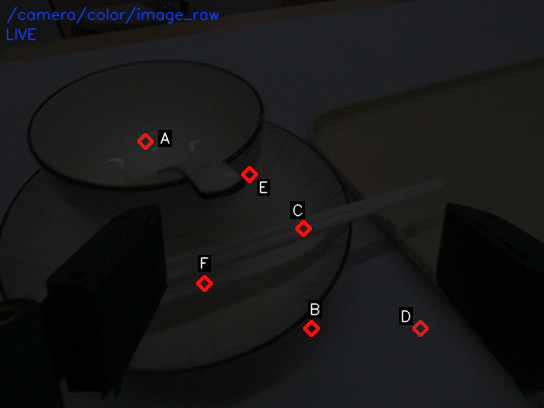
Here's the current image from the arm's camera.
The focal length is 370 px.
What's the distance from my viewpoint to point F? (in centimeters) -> 19.4
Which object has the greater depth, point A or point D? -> point A
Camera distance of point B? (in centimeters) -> 18.5
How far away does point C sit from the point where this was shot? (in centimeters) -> 18.5
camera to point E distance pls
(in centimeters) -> 18.5
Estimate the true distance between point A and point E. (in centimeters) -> 8.1
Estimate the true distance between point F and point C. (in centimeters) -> 6.0
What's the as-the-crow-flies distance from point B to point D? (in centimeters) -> 5.6
